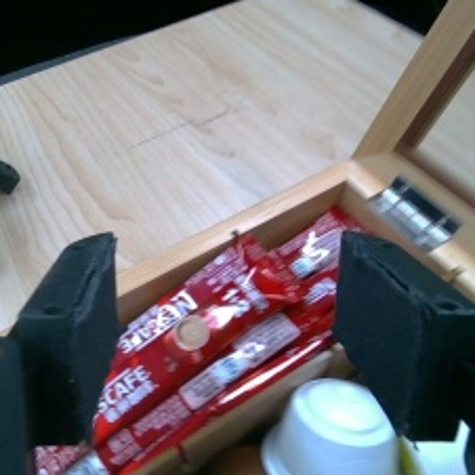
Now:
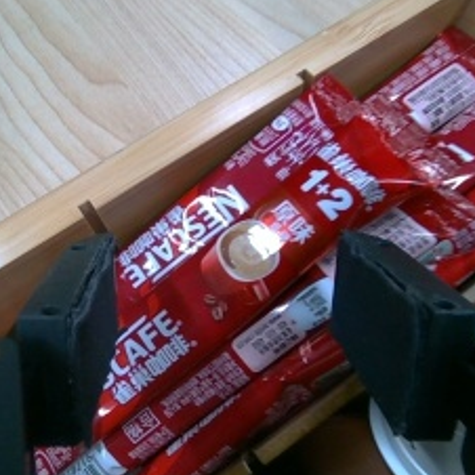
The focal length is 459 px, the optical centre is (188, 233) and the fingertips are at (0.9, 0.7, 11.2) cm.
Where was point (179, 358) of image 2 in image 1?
[148, 395]
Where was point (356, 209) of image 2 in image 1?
[252, 312]
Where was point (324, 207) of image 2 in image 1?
[234, 309]
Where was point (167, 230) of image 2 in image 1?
[148, 319]
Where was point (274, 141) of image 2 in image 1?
[214, 270]
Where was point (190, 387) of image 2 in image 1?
[152, 416]
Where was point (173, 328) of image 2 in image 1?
[145, 376]
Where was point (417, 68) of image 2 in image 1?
[311, 230]
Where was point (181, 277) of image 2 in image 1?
[153, 347]
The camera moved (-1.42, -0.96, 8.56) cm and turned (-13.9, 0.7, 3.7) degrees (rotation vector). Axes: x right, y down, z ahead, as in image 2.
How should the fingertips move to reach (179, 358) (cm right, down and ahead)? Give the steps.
In image 1: (148, 395)
Lens distortion: small
Corrected for the turn = (148, 395) rotated by (13.9, -0.7, -3.7) degrees = (151, 280)
Disparity in y = 280 − 358 = -78 px
Pixels from centre = 280 − 233 = 47 px
Depth = (focal length × move down − pixels from centre × move ahead) / disparity = (459 × (-0.96) − 47 × 8.56) / (-78) = (-440.64 − 402.32) / (-78) = -842.96 / (-78) = 10.8 cm
Right of the camera = (x − centre x) × depth / focal length = (179 − 188) × 10.8 / 459 = -0.2 cm
Down from the camera = (y − centre y) × depth / focal length = (358 − 233) × 10.8 / 459 = 2.9 cm
From the fingertips = (right, down, depth) − fingertips = (-0.2, 2.9, 10.8) − (0.9, 0.7, 11.2) = (-1.1, 2.2, -0.4) cm
Between the fingers? no
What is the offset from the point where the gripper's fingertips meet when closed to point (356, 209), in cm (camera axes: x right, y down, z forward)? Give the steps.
In image 1: (252, 312)
Lens distortion: small
Corrected for the turn = (252, 312) rotated by (13.9, -0.7, -3.7) degrees = (247, 196)
Disparity in x = 247 − 356 = -109 px
Pixels from centre = 247 − 188 = 59 px
Depth = (focal length × move right − pixels from centre × move ahead) / disparity = (459 × (-1.42) − 59 × 8.56) / (-109) = (-651.78 − 505.04) / (-109) = -1156.82 / (-109) = 10.6 cm
Right of the camera = (x − centre x) × depth / focal length = (356 − 188) × 10.6 / 459 = 3.9 cm
Down from the camera = (y − centre y) × depth / focal length = (209 − 233) × 10.6 / 459 = -0.6 cm
From the fingertips = (right, down, depth) − fingertips = (3.9, -0.6, 10.6) − (0.9, 0.7, 11.2) = (3.0, -1.3, -0.6) cm
Between the fingers? maybe
